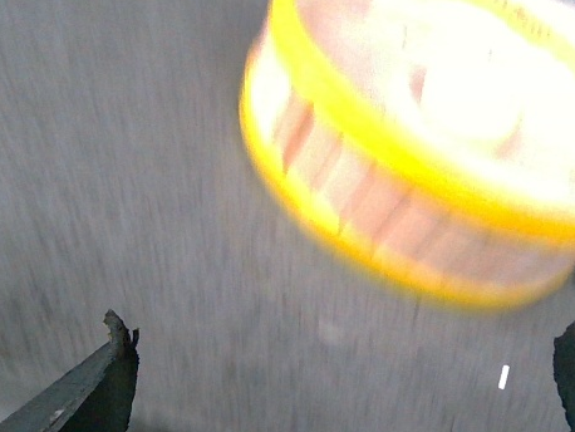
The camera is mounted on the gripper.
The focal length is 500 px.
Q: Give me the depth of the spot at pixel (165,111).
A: 32.4 centimeters.
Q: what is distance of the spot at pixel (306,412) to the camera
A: 21.0 centimeters.
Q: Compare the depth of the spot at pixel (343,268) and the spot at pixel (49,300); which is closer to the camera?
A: The spot at pixel (49,300).
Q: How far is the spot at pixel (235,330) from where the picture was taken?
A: 22.6 centimeters.
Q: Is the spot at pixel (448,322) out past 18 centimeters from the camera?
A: Yes.
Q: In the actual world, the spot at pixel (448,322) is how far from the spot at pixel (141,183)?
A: 17.9 centimeters.
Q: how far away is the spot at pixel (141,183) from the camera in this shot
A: 27.2 centimeters.
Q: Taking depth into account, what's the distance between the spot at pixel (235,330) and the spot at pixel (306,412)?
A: 4.8 centimeters.
